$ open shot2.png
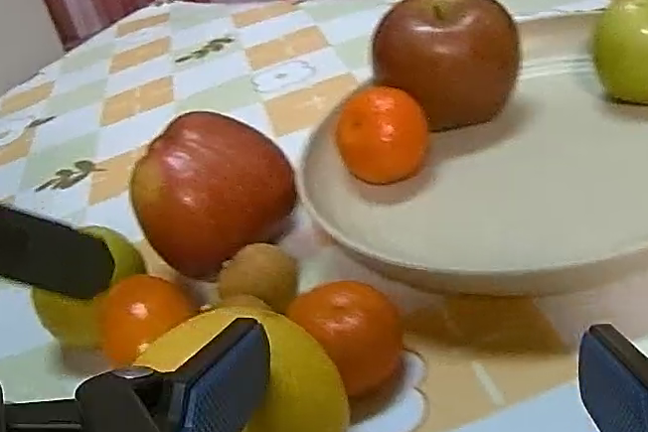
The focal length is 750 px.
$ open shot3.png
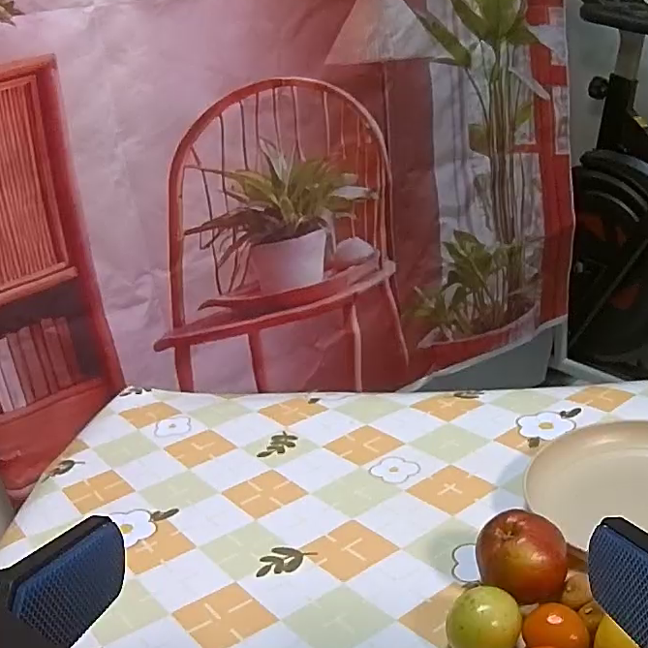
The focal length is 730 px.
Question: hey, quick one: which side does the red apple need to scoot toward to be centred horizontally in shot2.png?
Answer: right

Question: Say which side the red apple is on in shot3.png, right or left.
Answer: right

